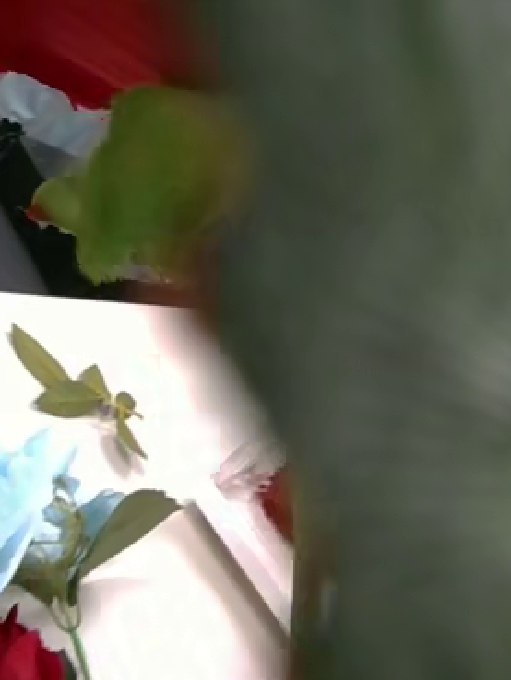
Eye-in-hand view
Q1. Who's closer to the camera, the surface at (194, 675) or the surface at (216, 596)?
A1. surface at (194, 675)

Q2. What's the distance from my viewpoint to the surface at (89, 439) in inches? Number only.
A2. 24.8

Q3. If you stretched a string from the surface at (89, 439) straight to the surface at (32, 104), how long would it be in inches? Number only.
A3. 89.0

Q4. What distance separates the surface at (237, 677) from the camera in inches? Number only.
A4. 22.1

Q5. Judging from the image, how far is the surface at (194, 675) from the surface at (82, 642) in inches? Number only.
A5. 3.9

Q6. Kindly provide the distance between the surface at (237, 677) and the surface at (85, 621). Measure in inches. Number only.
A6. 5.6

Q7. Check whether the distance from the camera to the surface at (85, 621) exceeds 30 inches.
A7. No.

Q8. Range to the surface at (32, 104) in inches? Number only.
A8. 102.2

